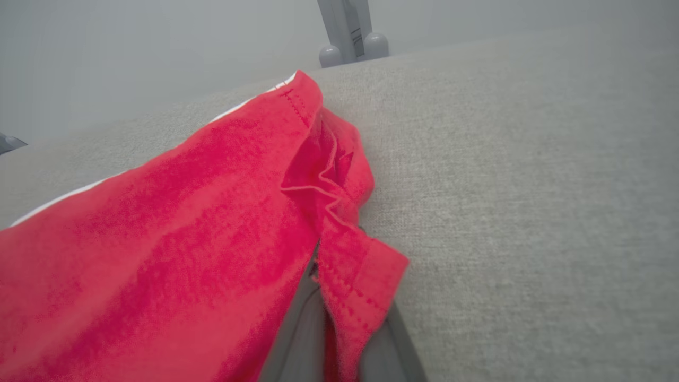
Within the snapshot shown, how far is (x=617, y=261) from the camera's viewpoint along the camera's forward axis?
0.259 ft

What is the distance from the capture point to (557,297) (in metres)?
0.079

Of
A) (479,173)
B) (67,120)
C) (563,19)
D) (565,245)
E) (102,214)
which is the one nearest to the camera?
(565,245)

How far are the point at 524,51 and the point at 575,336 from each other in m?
0.150

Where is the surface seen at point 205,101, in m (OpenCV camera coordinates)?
(-0.112, -0.092, 0.215)

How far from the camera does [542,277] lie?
8.3cm

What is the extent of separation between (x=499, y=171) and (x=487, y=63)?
80mm

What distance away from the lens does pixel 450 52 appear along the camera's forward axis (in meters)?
0.160

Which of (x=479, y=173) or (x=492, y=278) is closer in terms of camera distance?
(x=492, y=278)

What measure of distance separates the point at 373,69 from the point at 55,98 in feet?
2.870

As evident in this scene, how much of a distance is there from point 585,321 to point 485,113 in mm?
93

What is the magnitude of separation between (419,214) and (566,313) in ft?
0.180

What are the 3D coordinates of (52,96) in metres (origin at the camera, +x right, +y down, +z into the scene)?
(-0.711, -0.288, 0.609)

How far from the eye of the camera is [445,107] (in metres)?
0.133

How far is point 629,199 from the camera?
0.087 metres

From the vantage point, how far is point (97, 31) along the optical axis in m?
0.454

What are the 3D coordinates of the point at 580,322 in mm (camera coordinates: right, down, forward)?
(71, 32, 74)

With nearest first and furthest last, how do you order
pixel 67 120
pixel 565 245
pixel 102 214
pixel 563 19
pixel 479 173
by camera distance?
pixel 565 245 → pixel 479 173 → pixel 102 214 → pixel 563 19 → pixel 67 120

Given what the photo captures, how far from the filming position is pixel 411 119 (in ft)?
0.442

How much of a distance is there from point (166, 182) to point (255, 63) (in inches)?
17.68

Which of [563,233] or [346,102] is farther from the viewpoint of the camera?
[346,102]

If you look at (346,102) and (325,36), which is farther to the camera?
(325,36)

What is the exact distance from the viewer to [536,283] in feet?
0.269
